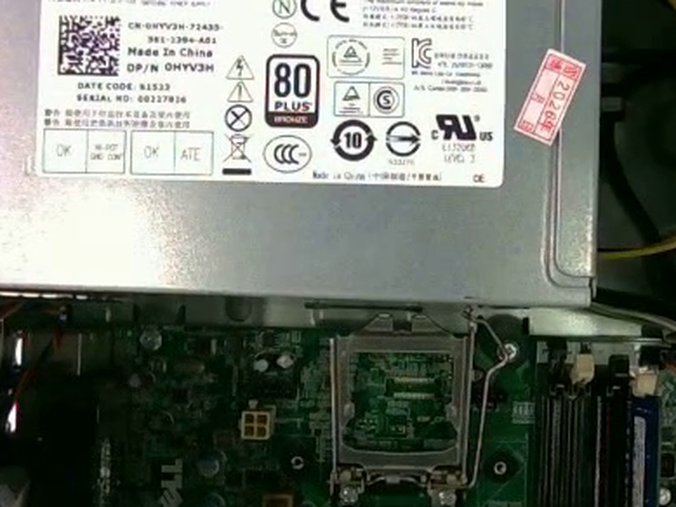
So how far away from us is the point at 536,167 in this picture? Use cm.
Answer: 11.4 centimeters
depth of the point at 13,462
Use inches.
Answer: 6.8 inches
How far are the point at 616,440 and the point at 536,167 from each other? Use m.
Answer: 0.161 meters
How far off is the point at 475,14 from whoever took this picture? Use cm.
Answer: 11.7 centimeters
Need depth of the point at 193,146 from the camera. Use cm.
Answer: 11.7 centimeters
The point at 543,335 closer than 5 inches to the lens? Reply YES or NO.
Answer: NO
